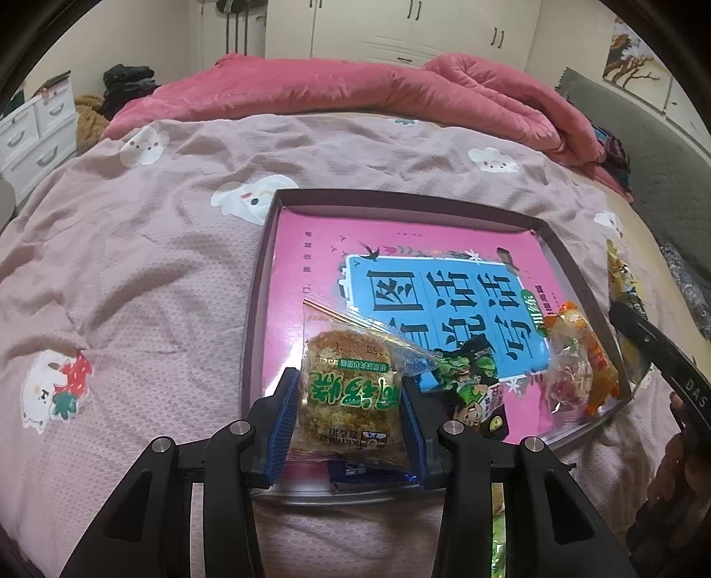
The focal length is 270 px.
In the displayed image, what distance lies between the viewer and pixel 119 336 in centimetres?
15.1

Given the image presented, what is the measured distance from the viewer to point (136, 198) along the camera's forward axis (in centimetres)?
22.4

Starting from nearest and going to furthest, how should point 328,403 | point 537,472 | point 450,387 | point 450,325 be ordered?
point 537,472 < point 328,403 < point 450,387 < point 450,325

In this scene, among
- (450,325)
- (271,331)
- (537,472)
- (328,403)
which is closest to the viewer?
(537,472)

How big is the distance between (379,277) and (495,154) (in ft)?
1.20

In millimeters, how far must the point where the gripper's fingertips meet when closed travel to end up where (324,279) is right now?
92

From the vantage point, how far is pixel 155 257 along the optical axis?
0.586 feet

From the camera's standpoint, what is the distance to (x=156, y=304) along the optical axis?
0.564 feet

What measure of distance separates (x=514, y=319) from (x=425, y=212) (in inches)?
5.16

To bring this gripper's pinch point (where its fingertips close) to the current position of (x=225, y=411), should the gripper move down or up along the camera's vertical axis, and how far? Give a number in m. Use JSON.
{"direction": "down", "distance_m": 0.026}

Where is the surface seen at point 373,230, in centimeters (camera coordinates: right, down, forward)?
(2.0, -6.7, 24.1)

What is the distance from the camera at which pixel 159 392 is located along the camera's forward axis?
0.14 meters

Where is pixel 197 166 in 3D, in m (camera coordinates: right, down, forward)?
(-0.191, -0.172, 0.273)

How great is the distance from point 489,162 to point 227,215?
1.329ft

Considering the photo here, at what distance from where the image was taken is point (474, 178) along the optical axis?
0.31m

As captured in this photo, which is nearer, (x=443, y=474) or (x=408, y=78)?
(x=443, y=474)

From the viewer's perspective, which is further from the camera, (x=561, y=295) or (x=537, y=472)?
(x=561, y=295)

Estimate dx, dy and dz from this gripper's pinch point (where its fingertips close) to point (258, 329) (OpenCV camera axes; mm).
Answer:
(-55, -20, 27)

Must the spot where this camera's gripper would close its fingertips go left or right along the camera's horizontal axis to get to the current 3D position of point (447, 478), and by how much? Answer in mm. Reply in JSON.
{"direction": "right", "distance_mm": 27}

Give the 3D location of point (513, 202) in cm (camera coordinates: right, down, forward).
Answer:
(20.9, -13.2, 29.0)

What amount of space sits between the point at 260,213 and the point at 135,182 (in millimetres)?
208

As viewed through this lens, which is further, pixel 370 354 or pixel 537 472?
pixel 370 354

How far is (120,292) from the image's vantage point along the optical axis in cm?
16.1

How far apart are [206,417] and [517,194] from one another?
405 millimetres

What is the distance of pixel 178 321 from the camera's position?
0.557ft

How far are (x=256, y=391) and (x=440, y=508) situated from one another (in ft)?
0.42

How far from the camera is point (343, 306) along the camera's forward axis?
0.19 meters
